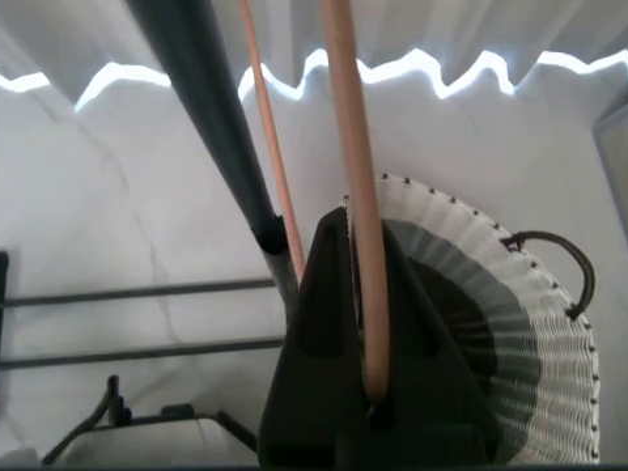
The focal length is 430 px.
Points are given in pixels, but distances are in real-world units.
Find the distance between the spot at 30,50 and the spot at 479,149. 1117 mm
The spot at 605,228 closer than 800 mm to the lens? no
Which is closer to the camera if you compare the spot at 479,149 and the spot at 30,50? the spot at 30,50
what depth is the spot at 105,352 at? 991 mm
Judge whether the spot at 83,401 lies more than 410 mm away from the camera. yes
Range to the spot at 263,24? 953 mm
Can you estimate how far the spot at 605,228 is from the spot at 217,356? 1029 mm
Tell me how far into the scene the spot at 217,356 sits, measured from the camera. 995 mm
